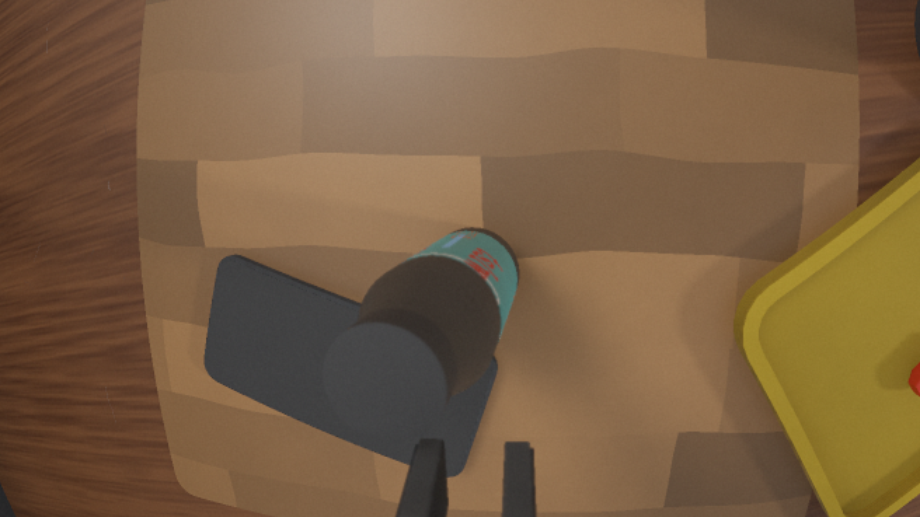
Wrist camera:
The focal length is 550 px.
up or down, end-effector frame, gripper line to the bottle, how far
In metres, please. 0.039 m up.
Is the tray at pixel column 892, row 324 to the gripper's left or to its right? Right.
Is the phone left or right of the gripper, and by how much? In metres, please. 0.105 m left.
Seen from my wrist camera, is the spot at pixel column 168, row 454 above or below my line, and how far? In metres, please. 0.118 m down.
